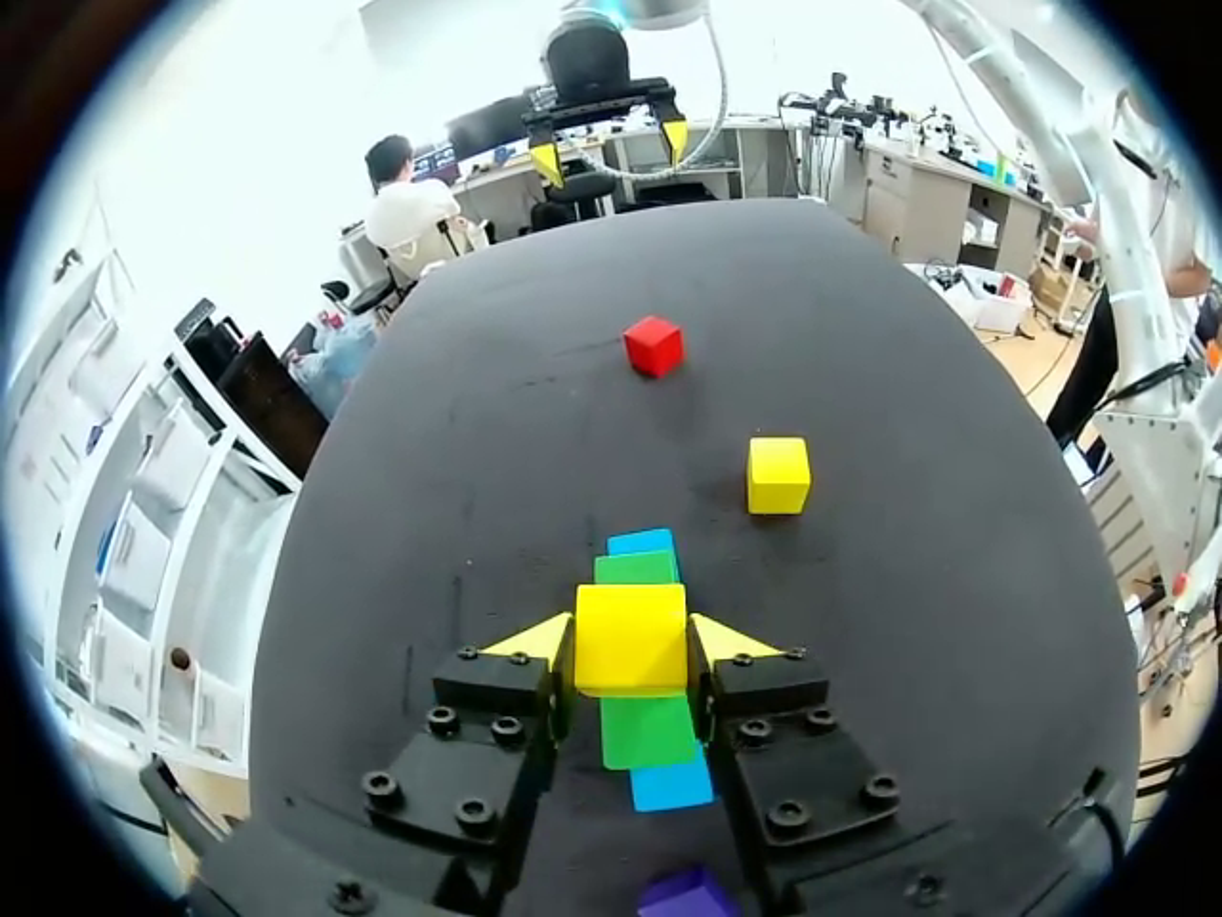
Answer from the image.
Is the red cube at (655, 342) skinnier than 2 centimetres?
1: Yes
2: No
2
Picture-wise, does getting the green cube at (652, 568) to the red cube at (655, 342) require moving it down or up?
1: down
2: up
2
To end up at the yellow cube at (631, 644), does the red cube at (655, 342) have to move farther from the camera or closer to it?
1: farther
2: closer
2
